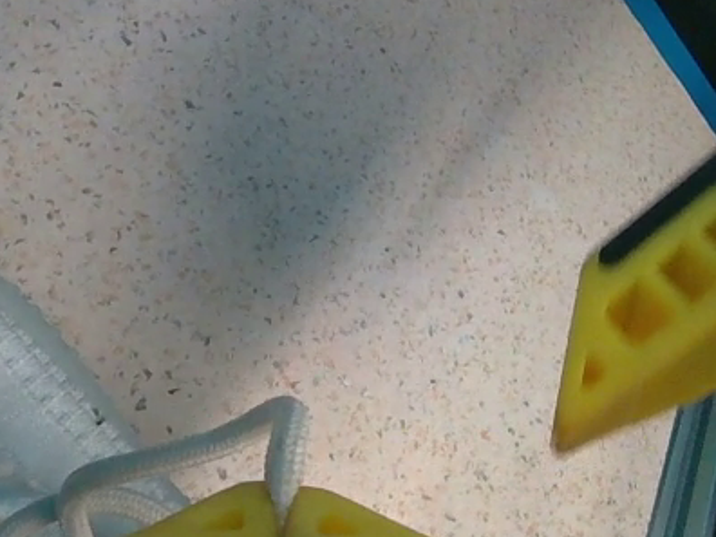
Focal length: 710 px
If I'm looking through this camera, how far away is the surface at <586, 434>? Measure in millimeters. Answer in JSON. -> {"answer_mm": 150}
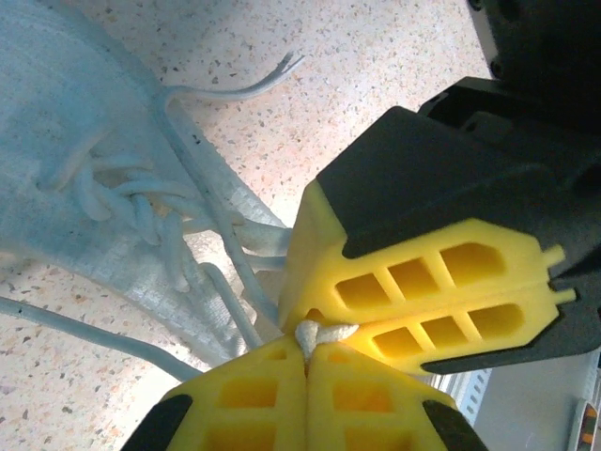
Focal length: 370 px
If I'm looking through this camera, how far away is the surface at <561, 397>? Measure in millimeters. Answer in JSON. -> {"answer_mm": 533}
